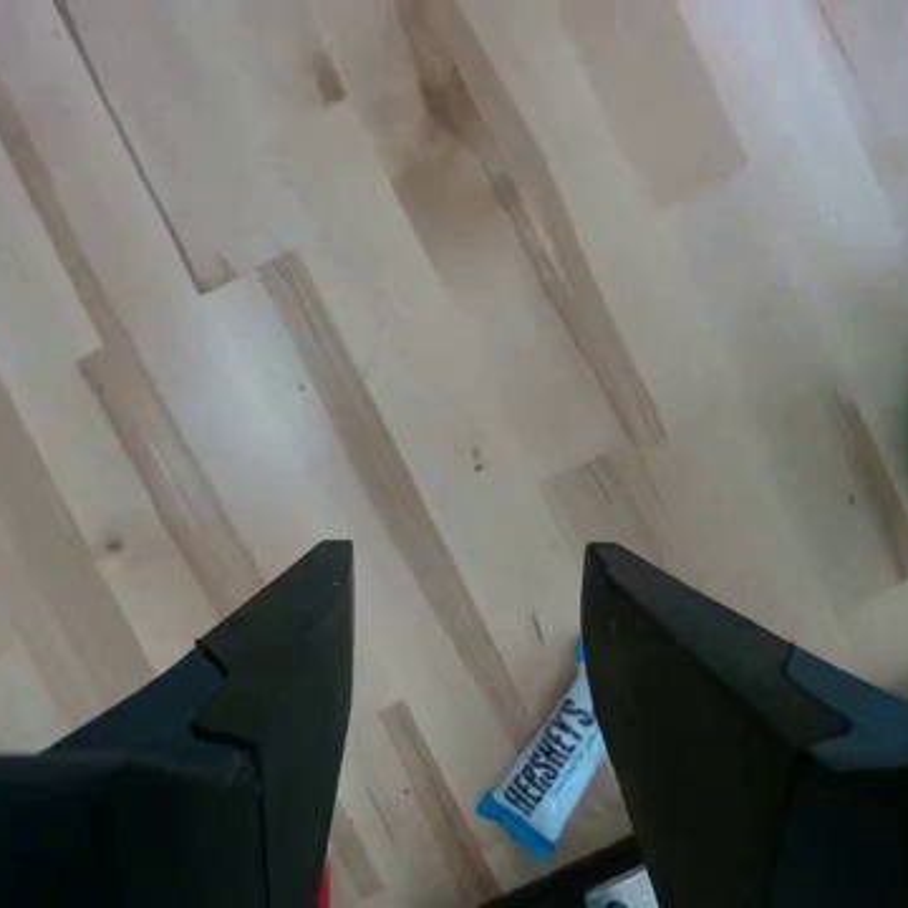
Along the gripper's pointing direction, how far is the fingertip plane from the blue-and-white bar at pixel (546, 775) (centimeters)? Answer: Approx. 16.3 cm.
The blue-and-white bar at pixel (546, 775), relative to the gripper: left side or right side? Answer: Easy: right.
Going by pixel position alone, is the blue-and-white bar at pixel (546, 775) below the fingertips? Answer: Yes.
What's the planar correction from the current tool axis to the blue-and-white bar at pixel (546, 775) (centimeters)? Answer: The gripper should go 4.3 cm right and 18.1 cm down.
